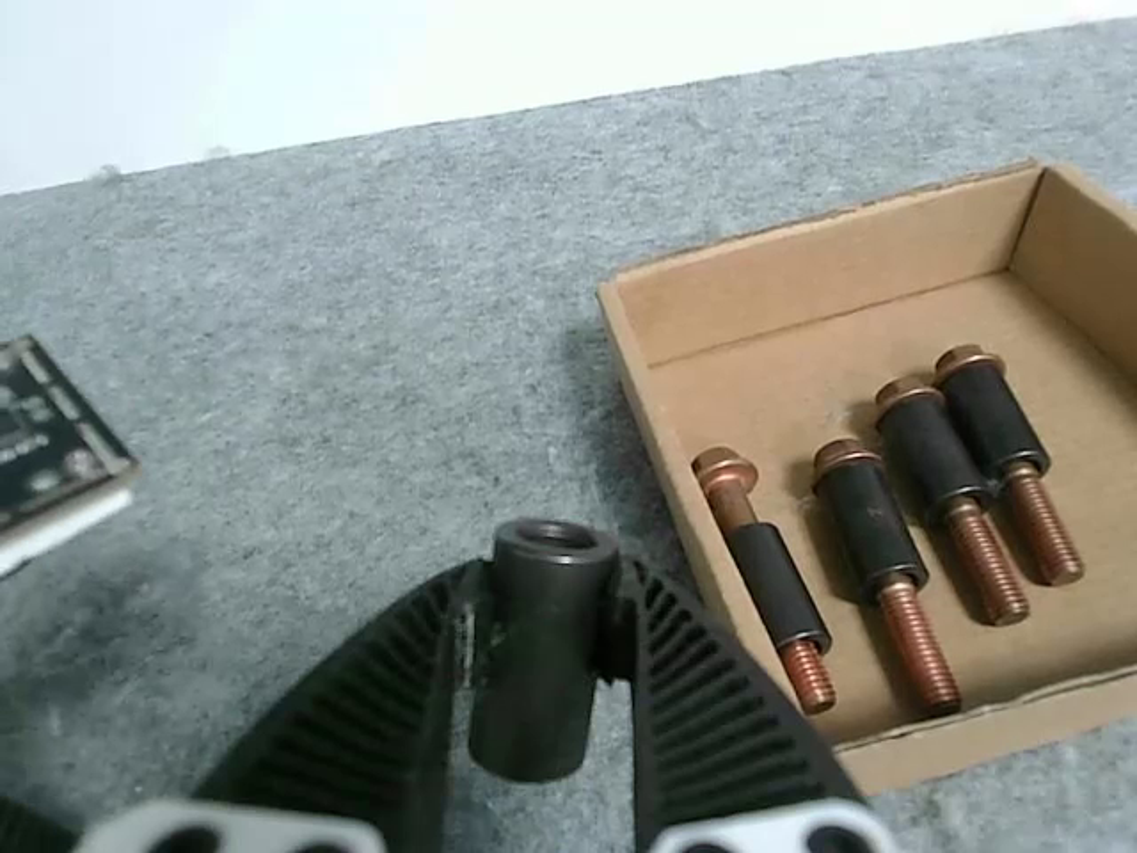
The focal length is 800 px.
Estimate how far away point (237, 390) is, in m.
0.295
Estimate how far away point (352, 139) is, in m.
0.425
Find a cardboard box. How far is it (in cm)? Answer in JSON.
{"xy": [800, 286], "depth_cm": 26.2}
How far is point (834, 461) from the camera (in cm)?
21.4
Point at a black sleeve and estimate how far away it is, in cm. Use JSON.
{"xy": [537, 695], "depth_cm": 12.0}
